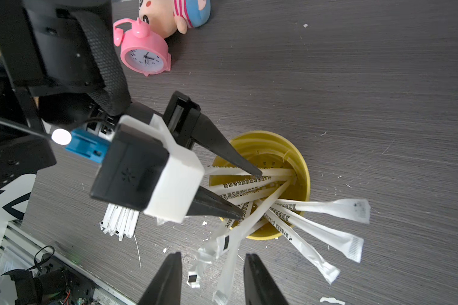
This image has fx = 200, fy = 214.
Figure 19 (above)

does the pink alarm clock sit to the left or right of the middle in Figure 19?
Left.
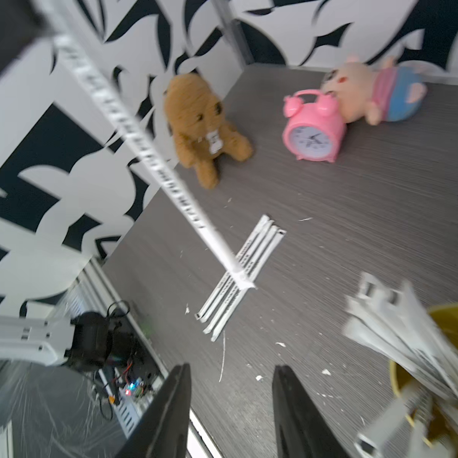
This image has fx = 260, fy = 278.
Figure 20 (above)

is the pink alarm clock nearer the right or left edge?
Right.
